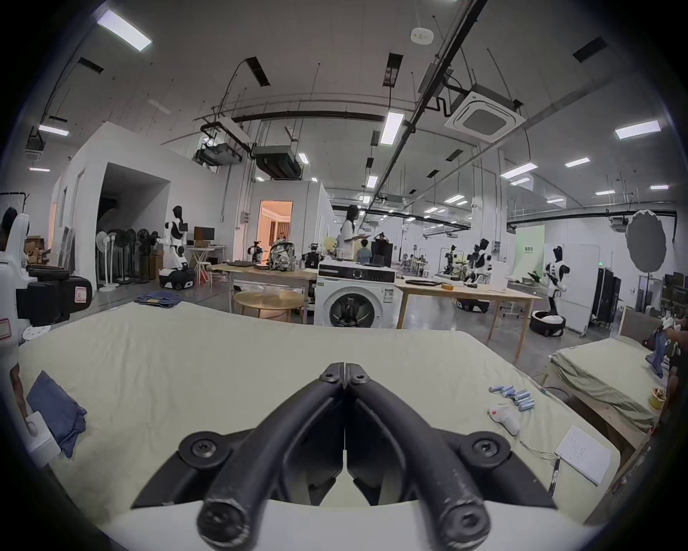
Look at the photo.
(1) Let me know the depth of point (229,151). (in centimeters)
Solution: 444.6 centimeters
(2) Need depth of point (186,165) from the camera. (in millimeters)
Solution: 3680 millimeters
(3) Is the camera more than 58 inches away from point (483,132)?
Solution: Yes
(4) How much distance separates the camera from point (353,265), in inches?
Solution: 59.2 inches
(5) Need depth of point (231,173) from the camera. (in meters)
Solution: 5.210 meters
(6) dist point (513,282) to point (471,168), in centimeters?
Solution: 463.6 centimeters
